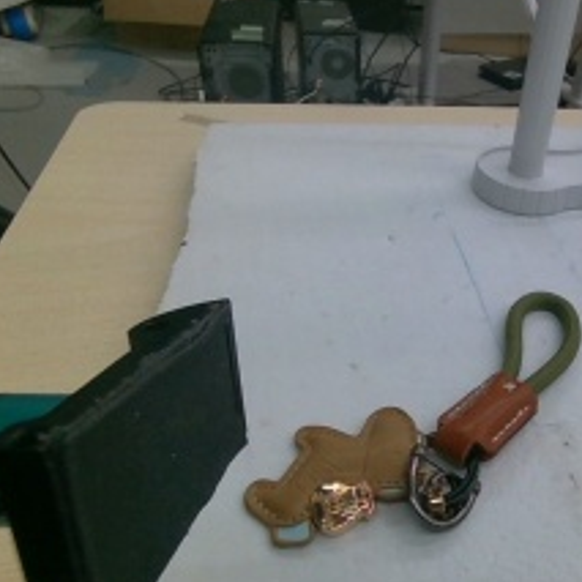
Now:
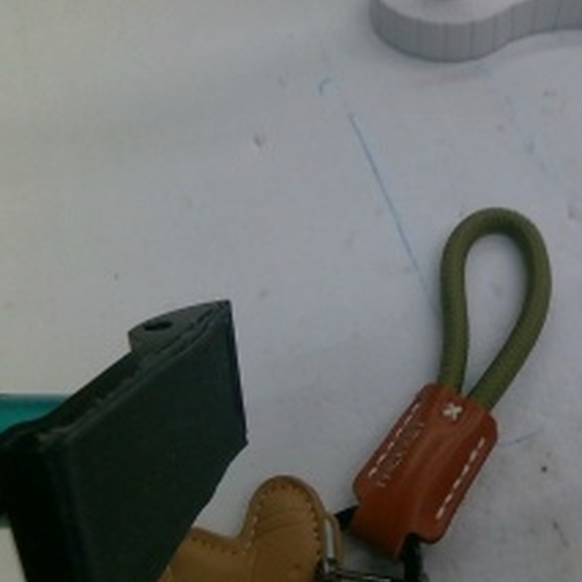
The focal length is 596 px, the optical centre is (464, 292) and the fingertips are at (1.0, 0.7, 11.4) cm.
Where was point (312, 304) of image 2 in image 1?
[417, 328]
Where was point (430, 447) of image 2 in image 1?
[493, 402]
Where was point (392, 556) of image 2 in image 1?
[459, 462]
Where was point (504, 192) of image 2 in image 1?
[552, 288]
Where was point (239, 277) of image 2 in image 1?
[370, 306]
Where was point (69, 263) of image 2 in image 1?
[263, 282]
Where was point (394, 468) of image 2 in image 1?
[468, 409]
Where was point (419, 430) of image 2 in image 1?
[486, 392]
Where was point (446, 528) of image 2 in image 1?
[498, 452]
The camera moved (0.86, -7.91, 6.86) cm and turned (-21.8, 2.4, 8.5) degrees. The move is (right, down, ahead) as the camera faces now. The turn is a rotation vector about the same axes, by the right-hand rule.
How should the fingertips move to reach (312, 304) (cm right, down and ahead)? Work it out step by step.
In image 1: (417, 328)
Lens distortion: small
Corrected for the turn = (417, 328) rotated by (21.8, -2.4, -8.5) degrees = (377, 104)
Shift in y = 104 - 304 = -200 px
Pixels from centre = 104 - 292 = -188 px
Depth = (focal length · move down - pixels from centre · move ahead) / shift = (596 · (-7.91) - (-188) · 6.86) / (-200) = (-4714.36 - (-1289.68)) / (-200) = -3424.68 / (-200) = 17.1 cm
Right of the camera = (x - centre x) · depth / focal length = (312 - 464) · 17.1 / 596 = -4.4 cm
Down from the camera = (y - centre y) · depth / focal length = (304 - 292) · 17.1 / 596 = 0.3 cm
Offset = (right, down, depth) - fingertips = (-4.4, 0.3, 17.1) - (1.0, 0.7, 11.4) = (-5.4, -0.4, 5.7) cm
Would closing now pinch that exact spot? no
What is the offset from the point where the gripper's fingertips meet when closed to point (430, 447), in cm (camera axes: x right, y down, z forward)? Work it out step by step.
In image 1: (493, 402)
Lens distortion: small
Corrected for the turn = (493, 402) rotated by (21.8, -2.4, -8.5) degrees = (467, 170)
Shift in y = 170 - 447 = -277 px
Pixels from centre = 170 - 292 = -122 px
Depth = (focal length · move down - pixels from centre · move ahead) / shift = (596 · (-7.91) - (-122) · 6.86) / (-277) = (-4714.36 - (-836.92)) / (-277) = -3877.44 / (-277) = 14.0 cm
Right of the camera = (x - centre x) · depth / focal length = (430 - 464) · 14.0 / 596 = -0.8 cm
Down from the camera = (y - centre y) · depth / focal length = (447 - 292) · 14.0 / 596 = 3.6 cm
Offset = (right, down, depth) - fingertips = (-0.8, 3.6, 14.0) - (1.0, 0.7, 11.4) = (-1.8, 2.9, 2.6) cm
Would closing now pinch that exact spot? no
